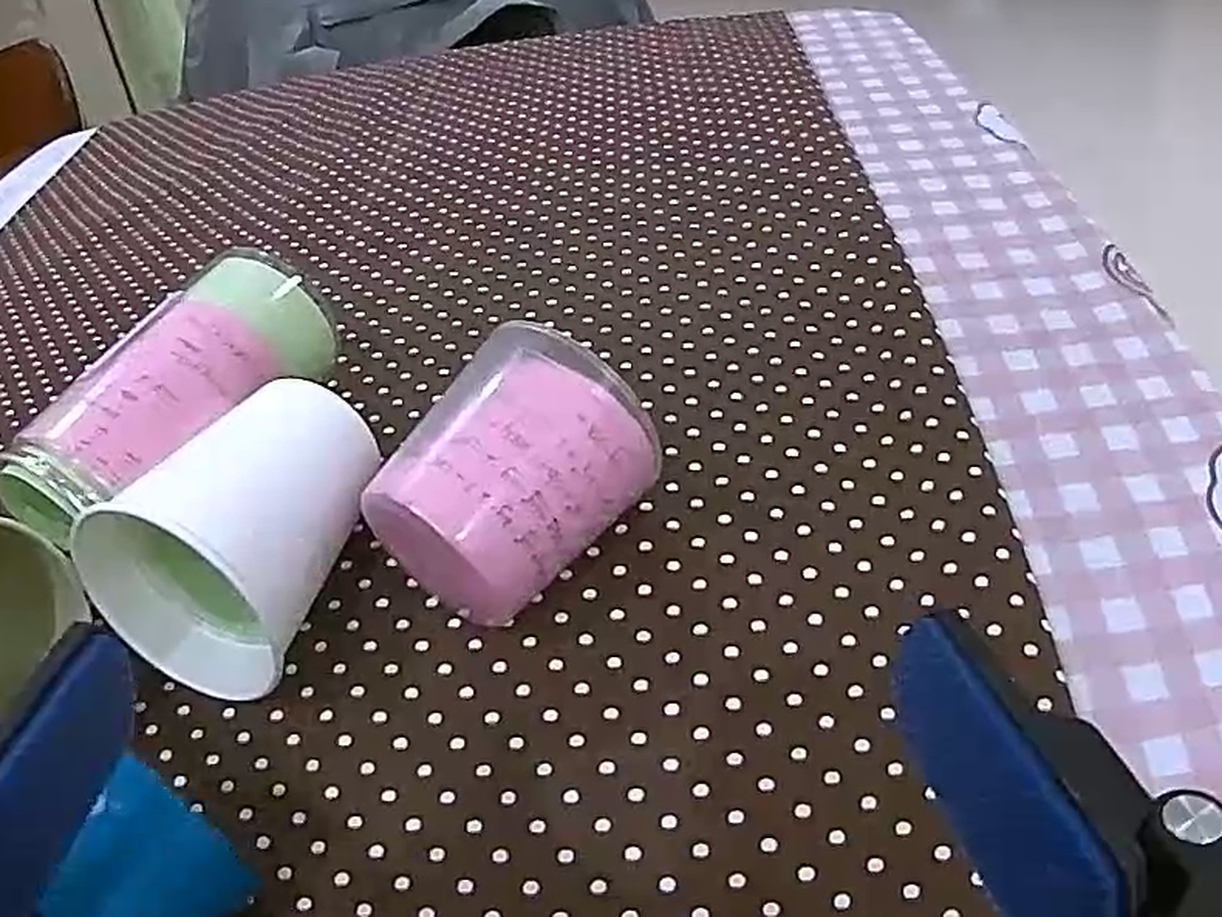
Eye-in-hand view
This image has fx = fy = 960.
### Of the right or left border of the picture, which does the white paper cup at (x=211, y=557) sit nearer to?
left

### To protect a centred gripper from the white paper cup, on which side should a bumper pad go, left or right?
left

